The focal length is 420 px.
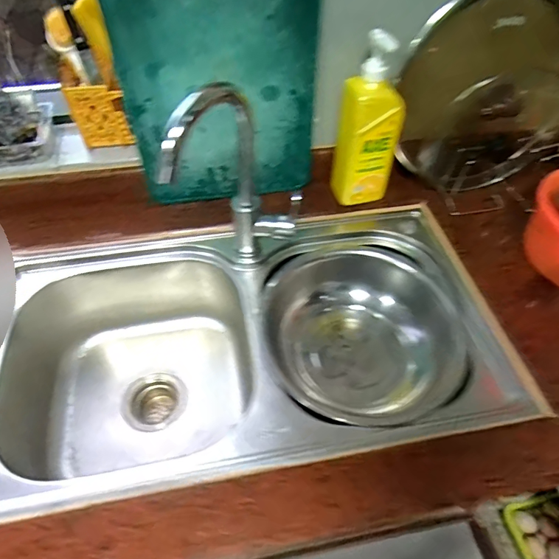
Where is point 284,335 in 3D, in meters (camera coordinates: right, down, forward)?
(0.008, 0.089, 0.674)

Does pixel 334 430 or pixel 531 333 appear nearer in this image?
pixel 334 430

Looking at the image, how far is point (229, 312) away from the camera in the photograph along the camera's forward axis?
860mm

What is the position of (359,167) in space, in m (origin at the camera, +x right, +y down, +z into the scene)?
(0.142, -0.198, 0.750)

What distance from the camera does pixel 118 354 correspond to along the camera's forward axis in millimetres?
884

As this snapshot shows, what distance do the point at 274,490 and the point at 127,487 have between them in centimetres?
17.4

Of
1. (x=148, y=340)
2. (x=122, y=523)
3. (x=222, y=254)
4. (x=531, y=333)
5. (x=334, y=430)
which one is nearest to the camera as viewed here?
(x=122, y=523)

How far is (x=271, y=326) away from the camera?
66.0cm

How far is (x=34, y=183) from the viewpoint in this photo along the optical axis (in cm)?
74.4

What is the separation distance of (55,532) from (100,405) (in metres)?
0.359

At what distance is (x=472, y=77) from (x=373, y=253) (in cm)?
39.6

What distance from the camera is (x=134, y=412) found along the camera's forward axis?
78.2 centimetres

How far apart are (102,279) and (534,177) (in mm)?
891

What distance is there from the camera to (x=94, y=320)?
0.807 m

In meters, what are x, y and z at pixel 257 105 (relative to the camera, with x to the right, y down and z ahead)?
(-0.037, -0.287, 0.696)

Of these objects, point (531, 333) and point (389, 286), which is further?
point (389, 286)

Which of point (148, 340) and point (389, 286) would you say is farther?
point (148, 340)

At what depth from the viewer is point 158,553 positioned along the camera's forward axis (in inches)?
17.78

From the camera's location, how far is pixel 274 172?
798 millimetres

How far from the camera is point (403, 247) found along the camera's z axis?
78.8 centimetres

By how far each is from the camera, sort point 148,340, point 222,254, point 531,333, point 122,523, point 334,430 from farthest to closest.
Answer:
point 148,340
point 222,254
point 531,333
point 334,430
point 122,523

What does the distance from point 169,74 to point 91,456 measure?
644mm

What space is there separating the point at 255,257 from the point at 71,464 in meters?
0.466
